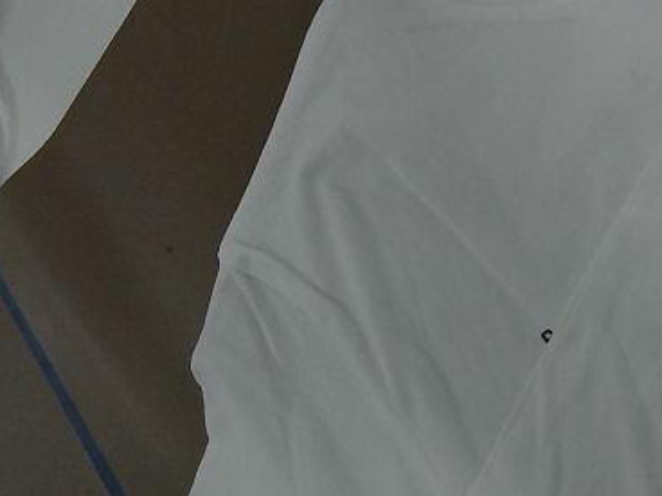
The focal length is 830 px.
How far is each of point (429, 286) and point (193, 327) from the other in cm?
14.2

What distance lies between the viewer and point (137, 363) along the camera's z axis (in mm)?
461

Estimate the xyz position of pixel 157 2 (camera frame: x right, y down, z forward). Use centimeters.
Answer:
(-9.2, -13.2, 45.5)

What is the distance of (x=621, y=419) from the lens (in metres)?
0.31

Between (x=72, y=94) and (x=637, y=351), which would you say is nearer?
(x=637, y=351)

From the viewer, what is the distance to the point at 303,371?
0.39 metres

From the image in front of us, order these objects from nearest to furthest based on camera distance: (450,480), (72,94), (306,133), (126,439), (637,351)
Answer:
1. (637,351)
2. (450,480)
3. (306,133)
4. (126,439)
5. (72,94)

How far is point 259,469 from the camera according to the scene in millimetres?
409

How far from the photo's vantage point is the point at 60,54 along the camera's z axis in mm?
669

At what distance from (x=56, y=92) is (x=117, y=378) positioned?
0.967 ft

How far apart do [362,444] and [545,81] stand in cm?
17.8

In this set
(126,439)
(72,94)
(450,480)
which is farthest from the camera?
(72,94)

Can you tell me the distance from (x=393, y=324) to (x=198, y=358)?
11.9cm

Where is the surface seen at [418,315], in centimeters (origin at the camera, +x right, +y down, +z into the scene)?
(3.8, 2.9, 35.9)

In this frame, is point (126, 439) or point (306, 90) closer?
point (306, 90)

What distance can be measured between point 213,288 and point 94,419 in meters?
0.12

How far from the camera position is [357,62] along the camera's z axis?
379mm

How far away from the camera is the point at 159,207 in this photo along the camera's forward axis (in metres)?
0.45

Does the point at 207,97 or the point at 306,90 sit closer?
the point at 306,90

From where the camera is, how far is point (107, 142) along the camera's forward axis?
0.48 m

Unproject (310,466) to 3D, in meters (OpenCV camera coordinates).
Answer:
(-0.010, 0.102, 0.391)

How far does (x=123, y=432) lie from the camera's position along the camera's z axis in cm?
46.7

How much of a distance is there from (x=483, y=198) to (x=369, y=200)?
0.185 feet
